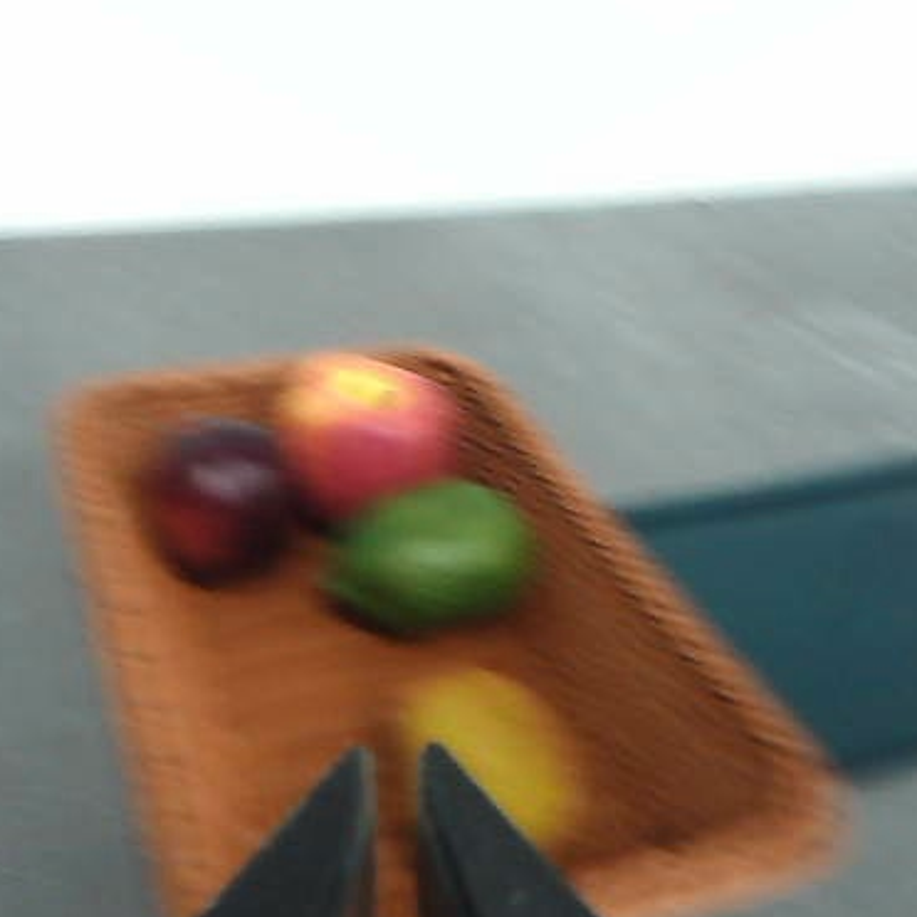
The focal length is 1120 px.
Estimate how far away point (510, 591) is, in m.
0.439
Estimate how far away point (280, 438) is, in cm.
45.8
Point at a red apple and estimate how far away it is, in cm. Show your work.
Position in the image: (369, 428)
Edge pixels: (287, 455), (442, 390)
Size in pixels = √((442 - 287)² + (455 - 390)²) = 168 px
Actual size ≈ 7.0 cm
Distance = focal length × actual size / size in pixels = 1120 × 7.0 / 168 = 46.7 cm
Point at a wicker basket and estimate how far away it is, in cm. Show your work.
Position in the image: (243, 683)
Edge pixels: (123, 725), (668, 580)
Size in pixels = √((668 - 123)² + (725 - 580)²) = 564 px
Actual size ≈ 19.4 cm
Distance = focal length × actual size / size in pixels = 1120 × 19.4 / 564 = 38.5 cm
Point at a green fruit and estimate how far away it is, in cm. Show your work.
Position in the image: (436, 557)
Edge pixels: (324, 584), (530, 532)
Size in pixels = √((530 - 324)² + (584 - 532)²) = 212 px
Actual size ≈ 8.3 cm
Distance = focal length × actual size / size in pixels = 1120 × 8.3 / 212 = 43.8 cm
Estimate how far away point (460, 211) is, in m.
0.829
